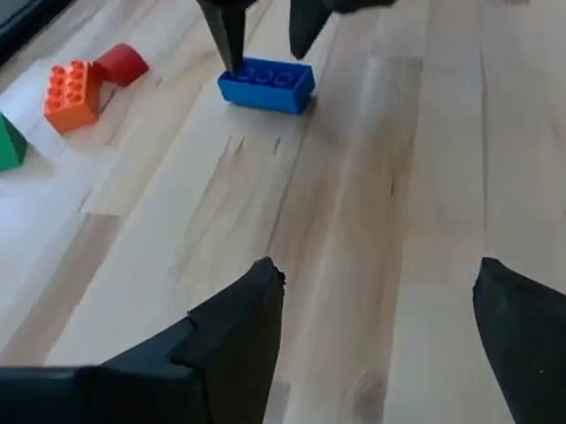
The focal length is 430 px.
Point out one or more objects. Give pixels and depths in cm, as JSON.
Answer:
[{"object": "blue brick", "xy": [268, 86], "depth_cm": 30.8}, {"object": "orange block", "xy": [72, 93], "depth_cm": 35.2}, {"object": "red block", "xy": [122, 61], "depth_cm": 38.3}]

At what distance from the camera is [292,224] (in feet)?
0.841

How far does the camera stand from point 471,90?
0.297m

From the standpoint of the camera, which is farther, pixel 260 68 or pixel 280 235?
pixel 260 68

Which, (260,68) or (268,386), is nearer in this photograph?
(268,386)

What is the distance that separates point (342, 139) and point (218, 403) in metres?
0.244

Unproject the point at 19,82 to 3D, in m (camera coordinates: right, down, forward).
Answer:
(-0.242, -0.120, 0.426)

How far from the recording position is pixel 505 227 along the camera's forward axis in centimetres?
22.3

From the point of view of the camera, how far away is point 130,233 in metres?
0.279

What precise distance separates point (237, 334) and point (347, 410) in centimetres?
13.7

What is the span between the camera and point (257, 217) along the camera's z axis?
0.265m

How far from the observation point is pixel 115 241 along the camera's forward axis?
0.912 feet

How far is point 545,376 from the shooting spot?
0.228ft

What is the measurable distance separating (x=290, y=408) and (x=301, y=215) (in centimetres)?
10.9

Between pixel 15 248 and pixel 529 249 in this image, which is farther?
pixel 15 248

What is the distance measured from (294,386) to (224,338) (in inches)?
5.67

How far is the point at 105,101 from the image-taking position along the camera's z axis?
14.88 inches

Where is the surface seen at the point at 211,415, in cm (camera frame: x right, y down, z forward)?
(-1.0, 3.0, 6.4)
